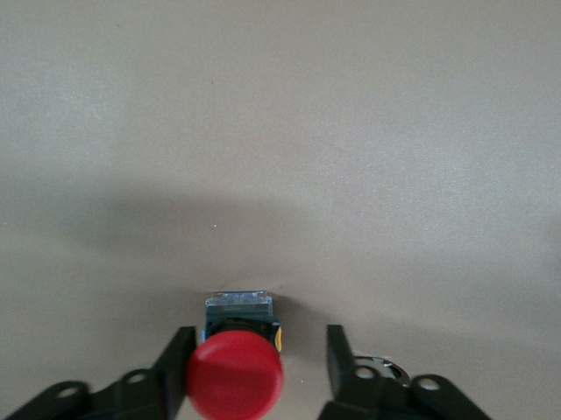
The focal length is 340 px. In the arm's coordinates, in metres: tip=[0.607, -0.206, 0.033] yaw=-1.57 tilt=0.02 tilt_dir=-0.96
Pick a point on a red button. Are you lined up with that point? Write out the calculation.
Red button: at (234, 369)
Going straight down, the gripper lands at: (261, 341)
Gap right in the image ≈ -0.010 m
Gap up in the image ≈ 0.000 m
Image right, in the arm's axes = (cos(yaw), sin(yaw)) = (cos(-1.57), sin(-1.57)) = (0.001, -1.000)
Image up, in the arm's axes = (-sin(yaw), cos(yaw)) = (1.000, 0.001)
Move = gap right × image right + gap up × image up = -0.010 × (0.001, -1.000) + 0.000 × (1.000, 0.001) = (0.000, 0.010) m
New position = tip + move = (0.607, -0.206) + (0.000, 0.010) = (0.607, -0.196) m
Distance to move = √(0.000² + 0.010²) = 0.010 m
Lined up (within 0.02 m)? 0.010 < 0.02, so yes
